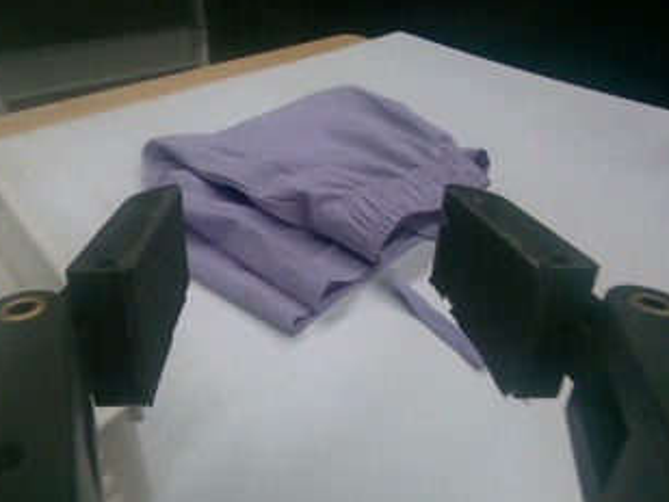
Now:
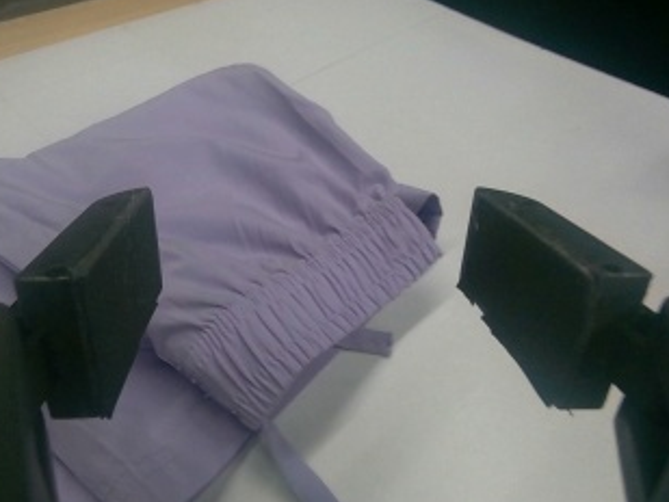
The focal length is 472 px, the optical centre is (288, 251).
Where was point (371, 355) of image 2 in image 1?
hidden
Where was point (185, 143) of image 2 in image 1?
[310, 126]
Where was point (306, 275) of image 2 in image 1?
[401, 184]
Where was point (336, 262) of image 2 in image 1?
[419, 180]
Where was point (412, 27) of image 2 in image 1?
[461, 72]
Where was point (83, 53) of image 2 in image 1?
[224, 89]
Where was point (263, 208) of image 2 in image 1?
[367, 156]
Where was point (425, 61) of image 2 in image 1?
[473, 92]
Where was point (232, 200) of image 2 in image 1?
[346, 152]
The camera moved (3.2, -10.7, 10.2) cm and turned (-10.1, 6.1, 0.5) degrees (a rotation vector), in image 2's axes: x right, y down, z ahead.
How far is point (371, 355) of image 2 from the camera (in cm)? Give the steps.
Same point in image 1: hidden, so can't triangulate
Depth ≈ 20.7 cm
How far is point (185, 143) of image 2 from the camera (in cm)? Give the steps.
Same point in image 1: (310, 126)
Lens distortion: small
Corrected for the turn = (310, 126) rotated by (10.1, -6.1, -0.5) degrees = (258, 31)
Parallax in y = 31 - 143 = -112 px
Pixels from centre = 31 - 251 = -220 px
Depth = (focal length × move down - pixels from centre × move ahead) / parallax = (472 × (-10.7) - (-220) × 10.2) / (-112) = (-5050.4 - (-2244)) / (-112) = -2806.4 / (-112) = 25.1 cm
